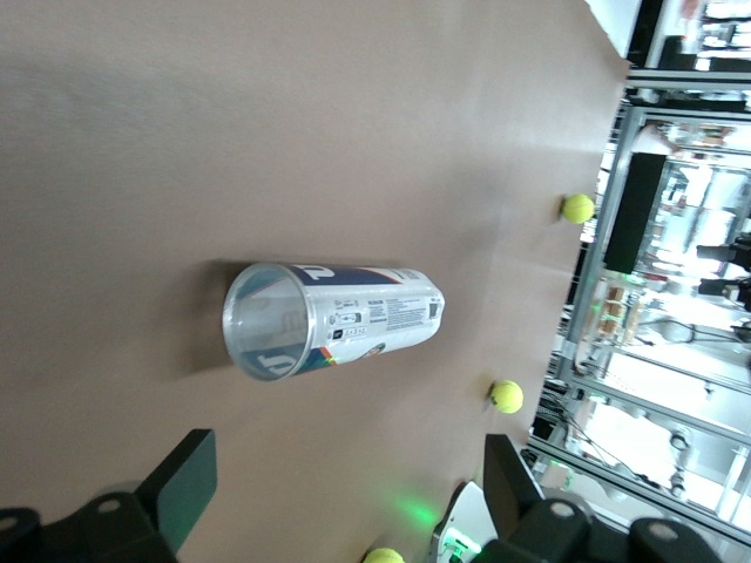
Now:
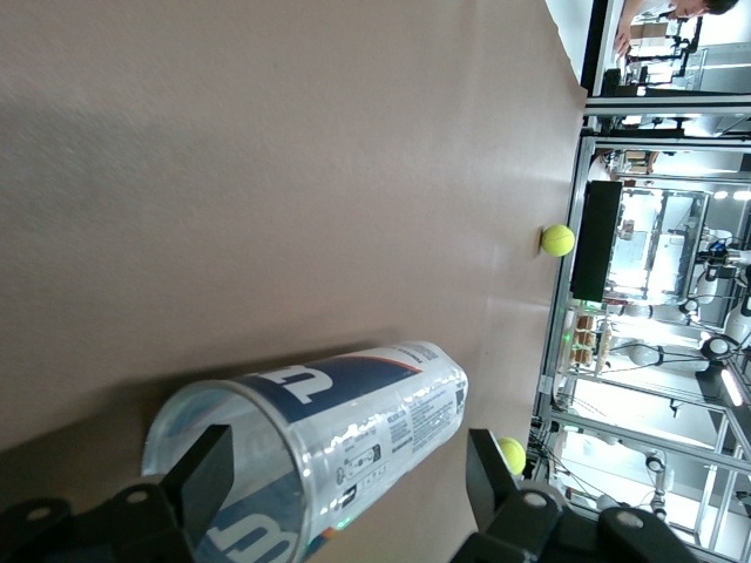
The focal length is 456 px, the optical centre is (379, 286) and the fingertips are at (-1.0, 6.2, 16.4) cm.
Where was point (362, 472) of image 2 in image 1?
[346, 324]
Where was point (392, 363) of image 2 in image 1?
[380, 274]
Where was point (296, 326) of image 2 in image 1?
[320, 243]
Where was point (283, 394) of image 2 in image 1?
[303, 273]
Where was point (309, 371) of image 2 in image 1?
[321, 267]
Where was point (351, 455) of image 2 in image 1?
[340, 312]
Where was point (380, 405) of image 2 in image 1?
[364, 293]
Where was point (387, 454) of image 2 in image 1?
[366, 321]
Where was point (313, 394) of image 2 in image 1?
[321, 277]
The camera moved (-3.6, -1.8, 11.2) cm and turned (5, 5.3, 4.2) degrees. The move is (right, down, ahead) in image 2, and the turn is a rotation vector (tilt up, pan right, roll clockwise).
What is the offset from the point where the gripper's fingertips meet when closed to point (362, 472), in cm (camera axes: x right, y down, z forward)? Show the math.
Match in image 1: (346, 324)
Lens distortion: small
Without the rotation = (346, 324) rotated by (-5, -5.3, -4.2) degrees = (307, 369)
Parallax in y = 369 − 472 = -103 px
Pixels from centre = 369 − 286 = 83 px
Depth = (focal length × move down − pixels from centre × move ahead) / parallax = (456 × (-1.8) − 83 × 11.2) / (-103) = (-820.8 − 929.6) / (-103) = -1750.4 / (-103) = 17.0 cm
Right of the camera = (x − centre x) × depth / focal length = (362 − 379) × 17.0 / 456 = -0.6 cm
Down from the camera = (y − centre y) × depth / focal length = (472 − 286) × 17.0 / 456 = 6.9 cm
From the fingertips = (right, down, depth) − fingertips = (-0.6, 6.9, 17.0) − (-1.0, 6.2, 16.4) = (0.4, 0.7, 0.6) cm
Between the fingers? maybe
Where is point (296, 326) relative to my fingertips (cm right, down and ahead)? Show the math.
Match in image 1: (320, 243)
Lens distortion: small
Without the rotation = (320, 243) rotated by (-5, -5.3, -4.2) degrees = (275, 289)
Parallax in y = 289 − 326 = -37 px
Pixels from centre = 289 − 286 = 3 px
Depth = (focal length × move down − pixels from centre × move ahead) / parallax = (456 × (-1.8) − 3 × 11.2) / (-37) = (-820.8 − 33.6) / (-37) = -854.4 / (-37) = 23.1 cm
Right of the camera = (x − centre x) × depth / focal length = (296 − 379) × 23.1 / 456 = -4.2 cm
Down from the camera = (y − centre y) × depth / focal length = (326 − 286) × 23.1 / 456 = 2.0 cm
From the fingertips = (right, down, depth) − fingertips = (-4.2, 2.0, 23.1) − (-1.0, 6.2, 16.4) = (-3.2, -4.2, 6.7) cm
Between the fingers? no
